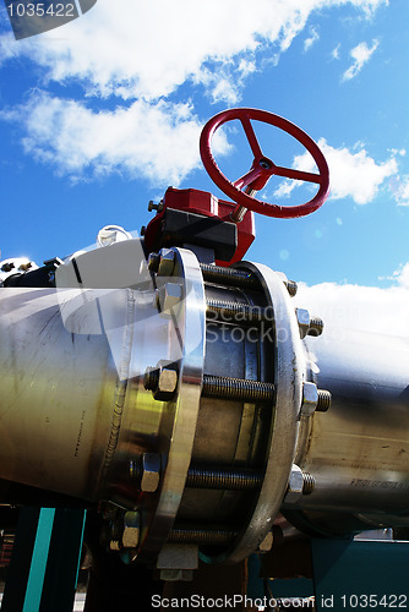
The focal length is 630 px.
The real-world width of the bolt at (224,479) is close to 2.0 centimetres.
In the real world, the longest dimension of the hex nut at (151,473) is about 3.8 centimetres.
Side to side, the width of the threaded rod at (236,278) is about 1.9 centimetres.
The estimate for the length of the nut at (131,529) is 3.6 centimetres.
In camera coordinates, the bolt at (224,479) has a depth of 62.9 centimetres.
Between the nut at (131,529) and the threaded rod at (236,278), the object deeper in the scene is the threaded rod.
